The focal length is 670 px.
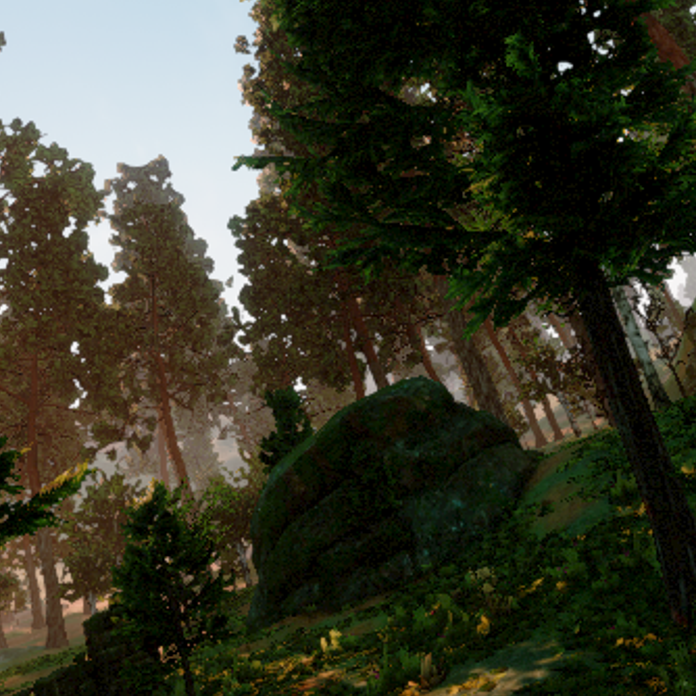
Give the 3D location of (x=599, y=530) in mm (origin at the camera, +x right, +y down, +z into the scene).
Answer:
(4557, 3240, 11806)

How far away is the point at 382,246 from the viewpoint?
33.4 feet

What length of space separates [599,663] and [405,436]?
11.8 metres

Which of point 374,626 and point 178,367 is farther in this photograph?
point 178,367

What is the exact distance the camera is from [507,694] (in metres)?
6.68

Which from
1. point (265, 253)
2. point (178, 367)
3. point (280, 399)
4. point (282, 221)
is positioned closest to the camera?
point (280, 399)

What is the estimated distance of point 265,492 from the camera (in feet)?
63.4

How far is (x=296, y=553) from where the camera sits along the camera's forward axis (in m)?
18.4

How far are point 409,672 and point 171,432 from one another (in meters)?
42.5

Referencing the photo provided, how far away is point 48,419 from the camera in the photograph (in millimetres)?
59083

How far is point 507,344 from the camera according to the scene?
254ft

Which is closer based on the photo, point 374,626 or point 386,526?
point 374,626

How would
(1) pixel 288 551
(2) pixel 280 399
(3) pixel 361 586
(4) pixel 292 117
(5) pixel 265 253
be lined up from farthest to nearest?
(5) pixel 265 253
(2) pixel 280 399
(1) pixel 288 551
(3) pixel 361 586
(4) pixel 292 117

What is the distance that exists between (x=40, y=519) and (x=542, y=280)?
181 inches

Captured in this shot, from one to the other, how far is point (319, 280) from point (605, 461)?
2700 cm

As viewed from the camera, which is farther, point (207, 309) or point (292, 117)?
point (207, 309)

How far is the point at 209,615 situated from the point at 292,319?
2150 cm

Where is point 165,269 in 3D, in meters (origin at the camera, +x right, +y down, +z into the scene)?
(-13.27, -6.10, 51.75)

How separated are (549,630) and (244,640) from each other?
11.0 m

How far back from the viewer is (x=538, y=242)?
5.42 metres

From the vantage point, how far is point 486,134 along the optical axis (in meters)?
4.57

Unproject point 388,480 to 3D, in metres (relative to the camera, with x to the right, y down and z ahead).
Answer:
(1.17, 3.37, 17.76)

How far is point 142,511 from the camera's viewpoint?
11367mm
